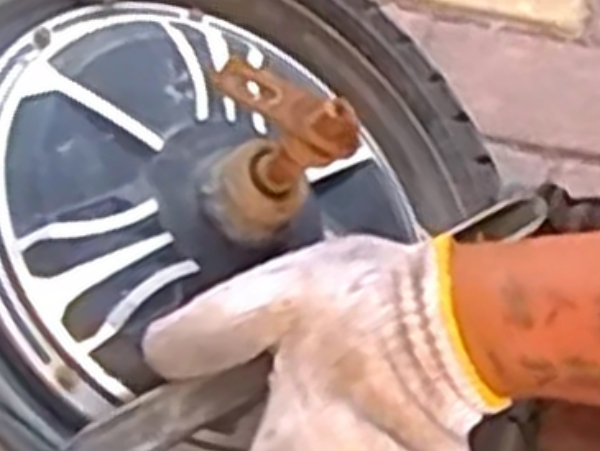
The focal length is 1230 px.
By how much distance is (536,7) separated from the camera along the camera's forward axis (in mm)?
801

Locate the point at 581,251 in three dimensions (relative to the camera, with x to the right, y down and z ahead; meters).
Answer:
(0.097, 0.009, 0.424)

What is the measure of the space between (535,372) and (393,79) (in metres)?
0.24

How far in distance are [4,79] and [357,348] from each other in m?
0.18

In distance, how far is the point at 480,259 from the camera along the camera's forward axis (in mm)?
447

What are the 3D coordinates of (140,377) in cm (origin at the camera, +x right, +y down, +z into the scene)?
(-5.8, 5.6, 44.8)

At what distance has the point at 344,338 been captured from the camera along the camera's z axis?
43.9cm

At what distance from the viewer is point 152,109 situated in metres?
0.51

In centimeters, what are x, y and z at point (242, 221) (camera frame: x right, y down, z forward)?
(-2.3, -0.1, 48.8)

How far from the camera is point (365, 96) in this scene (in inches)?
24.12

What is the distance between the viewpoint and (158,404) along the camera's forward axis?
0.44 metres

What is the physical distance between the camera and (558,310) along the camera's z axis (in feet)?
1.35

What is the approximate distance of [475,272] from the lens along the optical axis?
0.44 m

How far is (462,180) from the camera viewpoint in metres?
0.62

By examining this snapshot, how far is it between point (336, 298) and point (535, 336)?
7.4cm

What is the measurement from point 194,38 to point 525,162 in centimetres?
26.2
